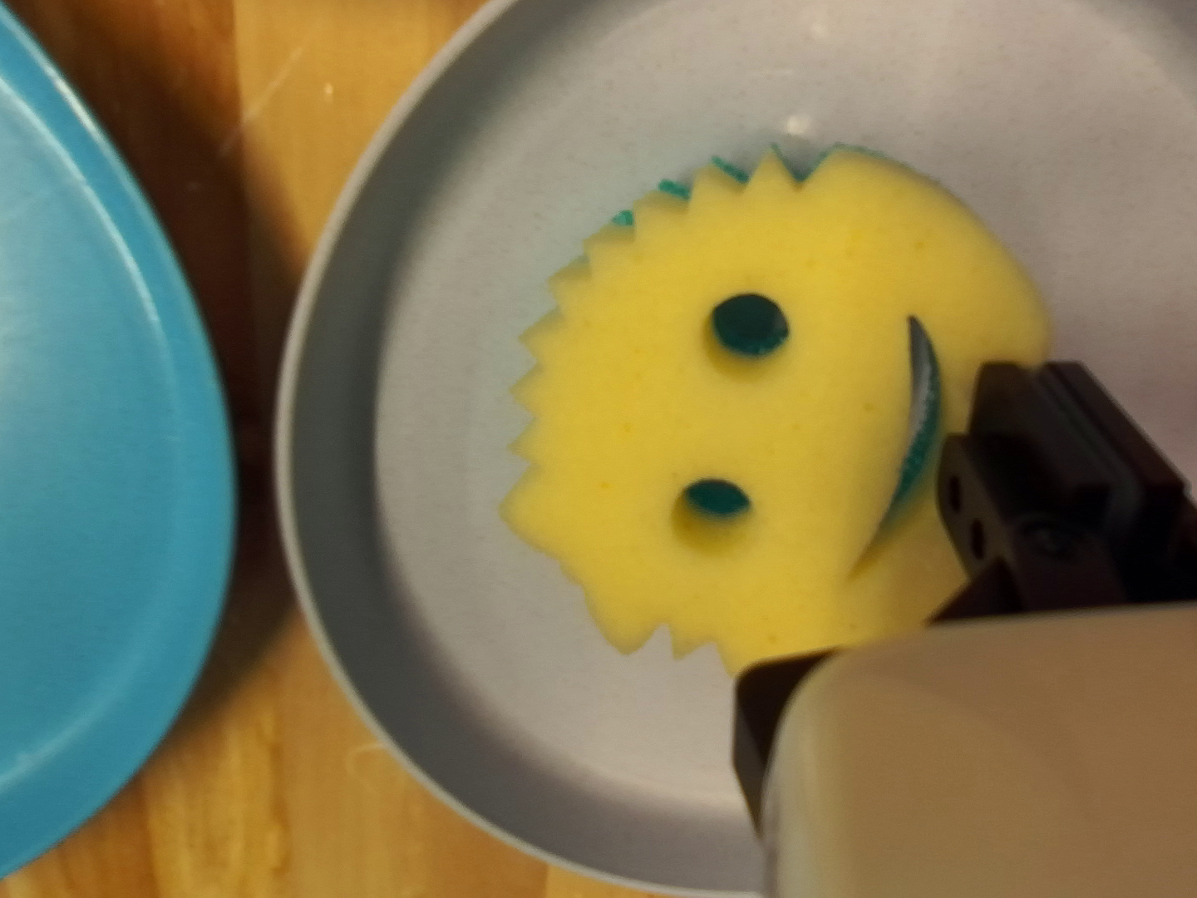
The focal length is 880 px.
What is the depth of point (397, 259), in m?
0.180
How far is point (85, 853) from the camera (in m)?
0.231
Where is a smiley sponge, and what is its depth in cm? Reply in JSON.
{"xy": [716, 391], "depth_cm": 16.1}
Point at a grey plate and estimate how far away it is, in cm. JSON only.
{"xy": [1131, 123], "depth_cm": 19.7}
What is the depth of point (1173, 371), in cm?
22.4
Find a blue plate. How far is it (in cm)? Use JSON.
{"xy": [56, 447], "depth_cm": 18.7}
